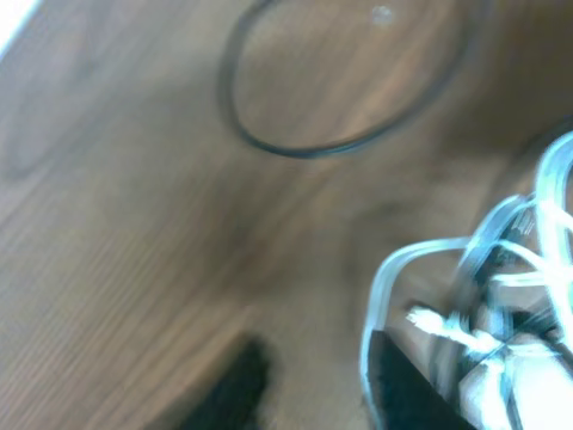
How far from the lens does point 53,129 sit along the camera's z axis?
0.340 meters

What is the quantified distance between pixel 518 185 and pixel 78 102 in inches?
13.51

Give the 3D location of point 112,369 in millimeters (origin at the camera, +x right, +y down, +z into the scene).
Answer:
(-121, 108, 281)

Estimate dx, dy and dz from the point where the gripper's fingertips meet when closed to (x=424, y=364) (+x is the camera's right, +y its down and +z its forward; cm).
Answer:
(7.4, 5.4, 12.5)

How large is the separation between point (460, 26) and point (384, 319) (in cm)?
20.0

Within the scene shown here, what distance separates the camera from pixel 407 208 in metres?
0.240

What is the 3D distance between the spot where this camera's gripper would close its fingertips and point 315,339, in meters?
0.154

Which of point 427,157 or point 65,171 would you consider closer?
point 427,157

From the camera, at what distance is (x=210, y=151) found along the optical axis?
0.291 metres

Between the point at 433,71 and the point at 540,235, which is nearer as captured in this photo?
the point at 540,235

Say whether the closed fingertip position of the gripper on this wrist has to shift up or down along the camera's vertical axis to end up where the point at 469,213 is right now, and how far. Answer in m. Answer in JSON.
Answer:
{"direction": "up", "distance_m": 0.035}

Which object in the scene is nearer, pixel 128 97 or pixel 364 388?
pixel 364 388

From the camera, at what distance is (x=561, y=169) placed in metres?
0.216

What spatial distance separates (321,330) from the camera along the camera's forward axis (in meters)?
0.242

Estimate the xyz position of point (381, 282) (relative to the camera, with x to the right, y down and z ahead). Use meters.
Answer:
(0.059, 0.042, 0.236)

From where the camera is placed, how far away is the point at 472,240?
224mm

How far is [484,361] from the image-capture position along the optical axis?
8.28 inches

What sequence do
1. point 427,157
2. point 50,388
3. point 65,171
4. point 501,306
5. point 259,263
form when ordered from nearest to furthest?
point 501,306 → point 427,157 → point 259,263 → point 50,388 → point 65,171

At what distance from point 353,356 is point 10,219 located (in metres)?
0.298

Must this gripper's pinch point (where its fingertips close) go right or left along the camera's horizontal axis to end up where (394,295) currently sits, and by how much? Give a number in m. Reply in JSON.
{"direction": "right", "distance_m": 0.059}

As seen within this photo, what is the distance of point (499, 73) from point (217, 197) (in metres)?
0.206

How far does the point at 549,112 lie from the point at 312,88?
0.506 ft

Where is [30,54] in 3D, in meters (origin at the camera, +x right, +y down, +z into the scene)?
(-0.229, -0.144, 0.365)

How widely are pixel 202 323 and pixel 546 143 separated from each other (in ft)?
0.812

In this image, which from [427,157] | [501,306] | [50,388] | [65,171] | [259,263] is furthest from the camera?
[65,171]

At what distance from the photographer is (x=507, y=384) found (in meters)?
0.205

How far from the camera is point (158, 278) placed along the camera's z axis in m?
0.284
